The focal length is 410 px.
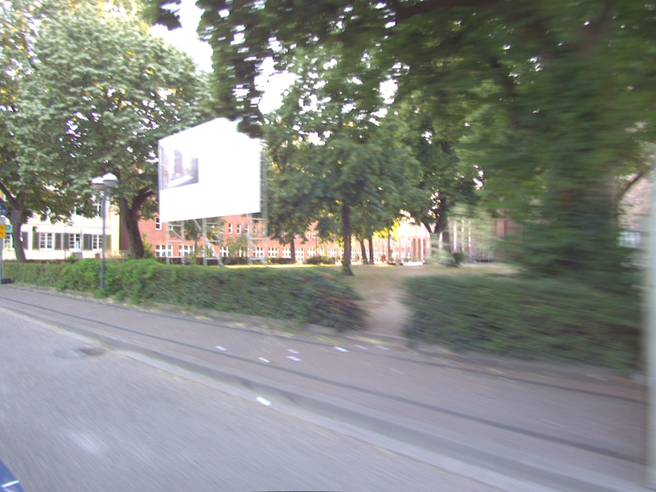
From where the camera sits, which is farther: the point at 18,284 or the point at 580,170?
the point at 18,284

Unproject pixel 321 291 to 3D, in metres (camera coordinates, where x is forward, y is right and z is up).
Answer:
(6.85, -0.12, -0.74)

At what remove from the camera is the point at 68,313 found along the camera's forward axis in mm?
9812

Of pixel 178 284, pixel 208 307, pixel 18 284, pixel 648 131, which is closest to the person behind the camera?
pixel 648 131

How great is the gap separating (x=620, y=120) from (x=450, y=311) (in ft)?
10.3

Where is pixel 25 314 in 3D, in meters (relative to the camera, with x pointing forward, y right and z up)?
(9.73, -7.54, -1.66)

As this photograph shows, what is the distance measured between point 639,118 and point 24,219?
28.4 m

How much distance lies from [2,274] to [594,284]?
995 inches

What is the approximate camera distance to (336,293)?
6.72 metres

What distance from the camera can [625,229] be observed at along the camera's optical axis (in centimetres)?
553

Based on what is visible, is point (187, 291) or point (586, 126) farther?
point (187, 291)

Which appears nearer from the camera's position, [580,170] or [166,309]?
[580,170]

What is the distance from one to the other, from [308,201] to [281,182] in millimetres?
2668

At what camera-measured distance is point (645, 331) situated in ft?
15.6

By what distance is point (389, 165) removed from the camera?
1896 centimetres

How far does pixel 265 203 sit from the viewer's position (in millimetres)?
10625

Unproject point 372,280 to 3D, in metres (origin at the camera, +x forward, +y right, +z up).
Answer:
(17.89, 1.89, -1.46)

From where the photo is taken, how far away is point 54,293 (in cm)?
1464

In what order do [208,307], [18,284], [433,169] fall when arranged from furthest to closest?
[433,169], [18,284], [208,307]

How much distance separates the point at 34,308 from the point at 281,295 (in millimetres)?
7632

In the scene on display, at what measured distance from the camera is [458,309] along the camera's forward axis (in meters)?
5.63

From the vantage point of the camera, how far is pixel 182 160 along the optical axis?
475 inches

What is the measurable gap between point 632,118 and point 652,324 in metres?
2.31
